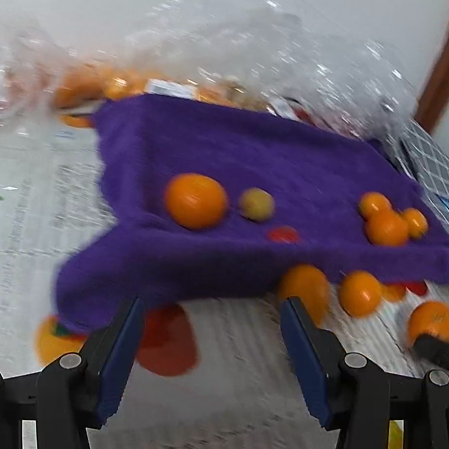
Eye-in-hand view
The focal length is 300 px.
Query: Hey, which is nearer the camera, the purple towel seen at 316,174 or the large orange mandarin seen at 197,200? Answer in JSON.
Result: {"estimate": "large orange mandarin"}
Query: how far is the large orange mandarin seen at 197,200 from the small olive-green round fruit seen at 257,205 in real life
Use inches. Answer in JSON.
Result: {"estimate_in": 2.1}
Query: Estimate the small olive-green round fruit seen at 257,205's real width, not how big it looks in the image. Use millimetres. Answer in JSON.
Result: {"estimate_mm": 27}
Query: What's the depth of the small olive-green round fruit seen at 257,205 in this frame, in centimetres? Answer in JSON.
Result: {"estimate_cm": 22.3}
